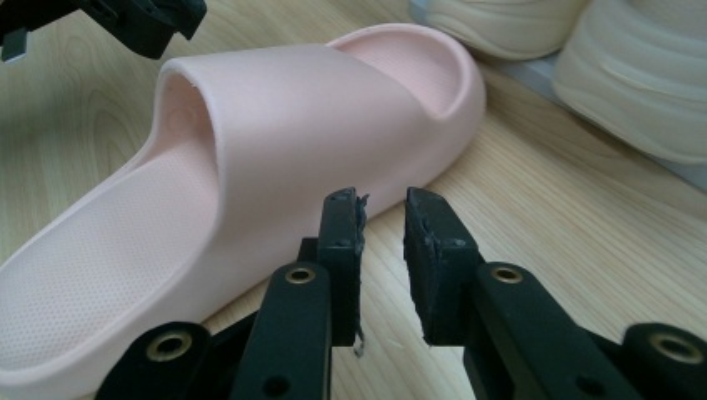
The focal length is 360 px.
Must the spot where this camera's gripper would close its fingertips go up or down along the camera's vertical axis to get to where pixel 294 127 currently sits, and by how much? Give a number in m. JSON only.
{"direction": "up", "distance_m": 0.033}

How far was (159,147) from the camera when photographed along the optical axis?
0.18 meters

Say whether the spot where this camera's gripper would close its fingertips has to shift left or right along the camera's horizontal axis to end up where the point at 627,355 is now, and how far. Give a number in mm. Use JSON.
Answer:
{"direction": "right", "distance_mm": 35}

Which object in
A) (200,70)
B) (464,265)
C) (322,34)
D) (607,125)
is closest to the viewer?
(464,265)

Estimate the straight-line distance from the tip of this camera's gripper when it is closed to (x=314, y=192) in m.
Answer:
0.04

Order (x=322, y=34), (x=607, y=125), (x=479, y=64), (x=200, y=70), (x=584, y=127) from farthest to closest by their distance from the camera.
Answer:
(x=322, y=34), (x=479, y=64), (x=584, y=127), (x=607, y=125), (x=200, y=70)

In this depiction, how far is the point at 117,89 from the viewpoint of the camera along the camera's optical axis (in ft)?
0.89

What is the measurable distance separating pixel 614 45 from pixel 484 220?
0.277 feet

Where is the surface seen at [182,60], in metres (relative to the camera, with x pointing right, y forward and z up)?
(-0.066, 0.140, 0.054)

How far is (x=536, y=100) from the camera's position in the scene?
0.20 m

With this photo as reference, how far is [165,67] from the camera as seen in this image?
14.4 cm

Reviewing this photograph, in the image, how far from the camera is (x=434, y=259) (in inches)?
3.03

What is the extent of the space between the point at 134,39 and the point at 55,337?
154mm

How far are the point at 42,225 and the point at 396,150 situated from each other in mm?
215

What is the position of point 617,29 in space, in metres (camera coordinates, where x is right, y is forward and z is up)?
(0.099, 0.134, 0.064)

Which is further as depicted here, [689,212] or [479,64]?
[479,64]

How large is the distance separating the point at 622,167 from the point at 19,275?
277 mm

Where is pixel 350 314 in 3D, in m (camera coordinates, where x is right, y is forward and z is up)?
(0.000, 0.078, -0.025)

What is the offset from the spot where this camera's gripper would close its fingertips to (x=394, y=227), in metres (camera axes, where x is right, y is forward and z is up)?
(0.011, 0.062, -0.007)

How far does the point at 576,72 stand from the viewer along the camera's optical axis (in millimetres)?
154

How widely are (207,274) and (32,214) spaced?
0.514ft

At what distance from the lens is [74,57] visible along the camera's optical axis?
0.31 metres

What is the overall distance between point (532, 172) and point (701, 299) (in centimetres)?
7.9

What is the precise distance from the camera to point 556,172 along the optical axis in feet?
0.57

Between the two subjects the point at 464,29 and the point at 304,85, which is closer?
the point at 304,85

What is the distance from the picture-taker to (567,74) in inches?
6.30
